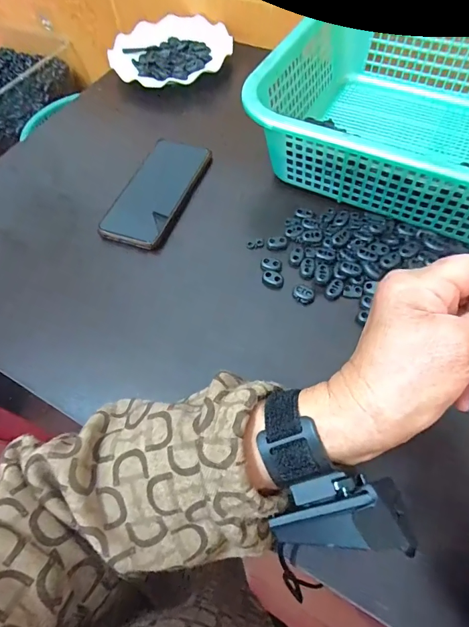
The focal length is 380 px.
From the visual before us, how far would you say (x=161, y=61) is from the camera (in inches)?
22.08

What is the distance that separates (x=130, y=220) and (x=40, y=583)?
325 millimetres

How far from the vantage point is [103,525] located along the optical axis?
0.735ft

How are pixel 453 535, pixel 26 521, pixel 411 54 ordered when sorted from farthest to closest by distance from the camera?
pixel 411 54
pixel 453 535
pixel 26 521

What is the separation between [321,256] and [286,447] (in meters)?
0.23

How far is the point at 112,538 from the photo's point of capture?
0.729 feet

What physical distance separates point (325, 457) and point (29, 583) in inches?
6.45

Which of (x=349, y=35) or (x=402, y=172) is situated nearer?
(x=402, y=172)

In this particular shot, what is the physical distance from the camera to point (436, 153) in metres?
0.45

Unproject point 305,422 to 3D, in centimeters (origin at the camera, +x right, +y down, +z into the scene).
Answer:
(3.8, 5.9, 20.3)

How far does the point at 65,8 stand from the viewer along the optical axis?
2.375 feet

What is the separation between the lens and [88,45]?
0.75 m

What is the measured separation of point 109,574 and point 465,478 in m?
0.30

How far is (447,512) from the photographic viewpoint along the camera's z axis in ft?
1.09

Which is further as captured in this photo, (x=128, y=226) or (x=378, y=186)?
(x=128, y=226)

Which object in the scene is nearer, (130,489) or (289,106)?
(130,489)

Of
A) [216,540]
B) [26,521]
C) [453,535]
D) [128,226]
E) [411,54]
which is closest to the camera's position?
[26,521]

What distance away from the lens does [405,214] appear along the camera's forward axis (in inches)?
14.90

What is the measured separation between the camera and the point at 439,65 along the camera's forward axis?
470 mm

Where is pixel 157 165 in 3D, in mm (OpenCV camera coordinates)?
(-92, -174, 447)

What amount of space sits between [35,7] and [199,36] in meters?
0.44

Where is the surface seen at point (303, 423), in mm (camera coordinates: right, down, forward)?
(37, 59, 203)

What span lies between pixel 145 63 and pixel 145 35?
0.219ft
